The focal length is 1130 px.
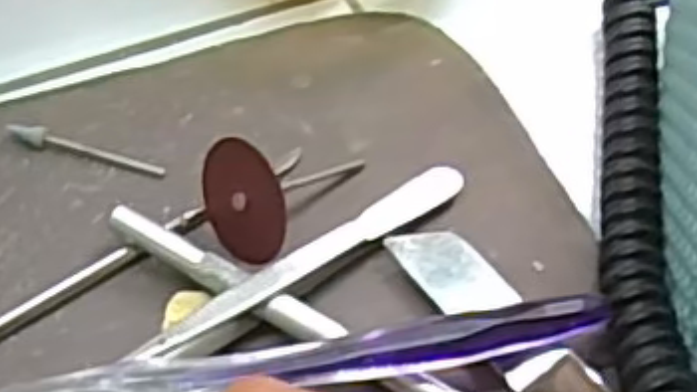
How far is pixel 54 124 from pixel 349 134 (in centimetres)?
8.7

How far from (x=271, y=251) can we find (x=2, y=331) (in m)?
0.071

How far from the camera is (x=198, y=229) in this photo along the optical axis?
30.8 centimetres

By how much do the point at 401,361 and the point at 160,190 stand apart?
0.088 metres

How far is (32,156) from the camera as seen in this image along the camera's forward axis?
1.045 feet

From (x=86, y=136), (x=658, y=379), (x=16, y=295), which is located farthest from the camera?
(x=86, y=136)

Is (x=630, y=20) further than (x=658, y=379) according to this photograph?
Yes

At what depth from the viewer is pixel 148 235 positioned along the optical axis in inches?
11.53

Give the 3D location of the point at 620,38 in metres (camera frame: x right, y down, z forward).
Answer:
(0.083, -0.049, 0.351)

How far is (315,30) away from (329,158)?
5.3 centimetres

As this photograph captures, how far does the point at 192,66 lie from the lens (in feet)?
1.130

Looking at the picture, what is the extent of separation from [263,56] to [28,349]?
119 millimetres

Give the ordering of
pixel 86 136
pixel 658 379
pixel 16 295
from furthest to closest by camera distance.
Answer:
1. pixel 86 136
2. pixel 16 295
3. pixel 658 379

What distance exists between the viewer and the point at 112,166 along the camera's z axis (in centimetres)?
31.9

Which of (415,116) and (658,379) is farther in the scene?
(415,116)

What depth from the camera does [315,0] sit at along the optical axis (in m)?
0.370

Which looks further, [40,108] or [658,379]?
[40,108]

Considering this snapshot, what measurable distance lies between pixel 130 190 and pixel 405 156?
0.260ft

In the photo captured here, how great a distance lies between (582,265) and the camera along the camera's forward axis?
30.7 cm

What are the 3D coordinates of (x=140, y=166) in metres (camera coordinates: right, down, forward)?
(-0.060, -0.008, 0.319)

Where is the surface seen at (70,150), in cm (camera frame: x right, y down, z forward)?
(-8.0, -1.3, 32.0)

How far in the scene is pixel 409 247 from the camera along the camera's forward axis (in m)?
0.300

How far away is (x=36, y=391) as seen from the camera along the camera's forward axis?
0.255 meters
